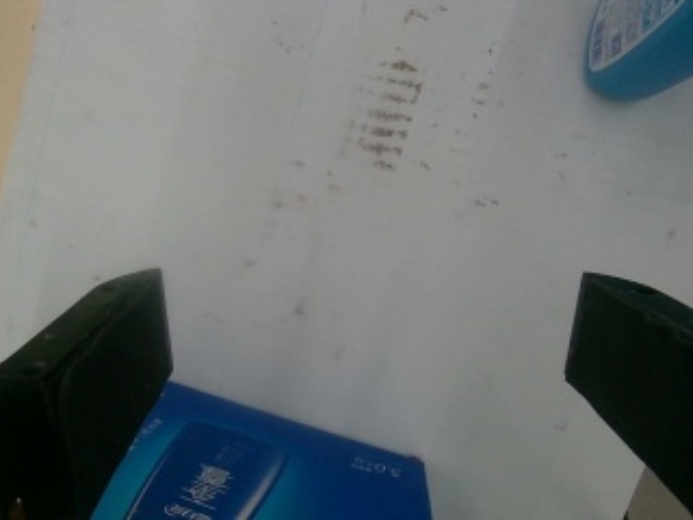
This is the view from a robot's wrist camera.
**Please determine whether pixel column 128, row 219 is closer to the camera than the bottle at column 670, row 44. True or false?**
false

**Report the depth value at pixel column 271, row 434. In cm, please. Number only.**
31.3

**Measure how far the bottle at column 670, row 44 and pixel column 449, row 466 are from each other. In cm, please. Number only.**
28.3

